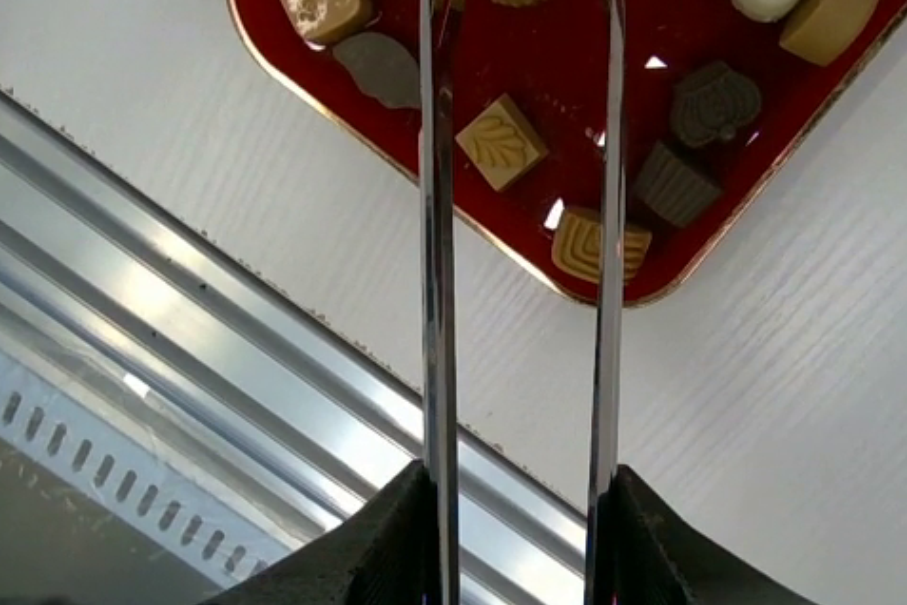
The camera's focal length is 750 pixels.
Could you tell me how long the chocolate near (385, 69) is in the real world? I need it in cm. 2.8 cm
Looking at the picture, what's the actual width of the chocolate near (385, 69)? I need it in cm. 1.8 cm
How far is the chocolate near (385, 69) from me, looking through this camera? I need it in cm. 22.6 cm
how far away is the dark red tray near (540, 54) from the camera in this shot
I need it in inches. 9.0 in
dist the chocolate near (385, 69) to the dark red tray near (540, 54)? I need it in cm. 4.8 cm
